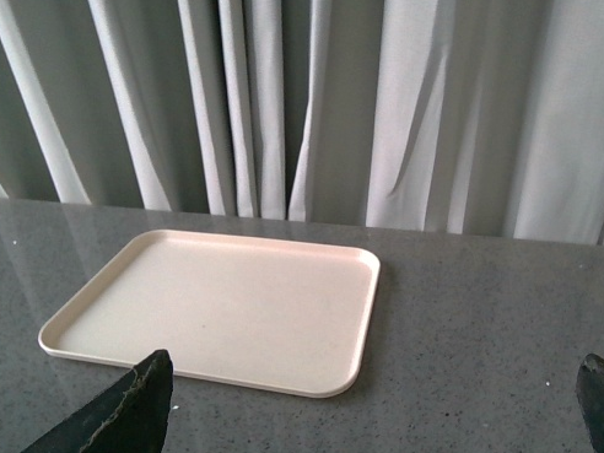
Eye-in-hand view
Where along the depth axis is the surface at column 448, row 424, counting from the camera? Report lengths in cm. 36.8 cm
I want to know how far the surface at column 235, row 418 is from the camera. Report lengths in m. 0.386 m
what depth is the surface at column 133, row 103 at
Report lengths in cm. 63.0 cm
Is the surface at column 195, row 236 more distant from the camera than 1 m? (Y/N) N
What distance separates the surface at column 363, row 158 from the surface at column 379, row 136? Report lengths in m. 0.056 m
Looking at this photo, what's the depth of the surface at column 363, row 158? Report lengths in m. 0.624 m
